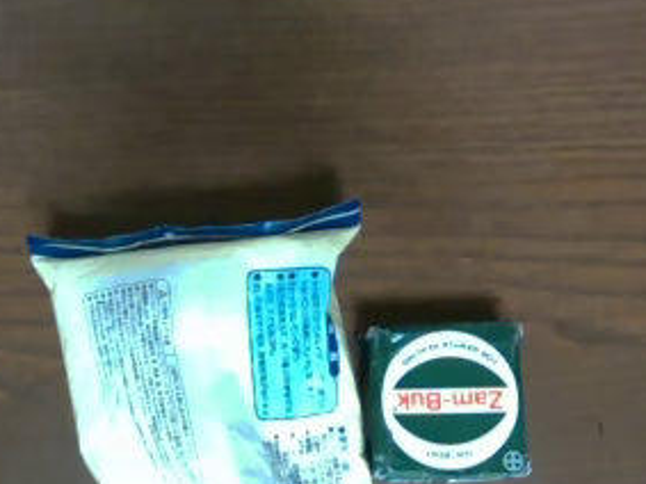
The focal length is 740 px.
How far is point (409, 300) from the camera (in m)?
0.326
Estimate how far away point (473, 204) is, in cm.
33.1
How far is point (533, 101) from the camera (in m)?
0.336
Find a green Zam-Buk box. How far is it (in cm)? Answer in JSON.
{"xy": [446, 396], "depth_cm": 29.8}
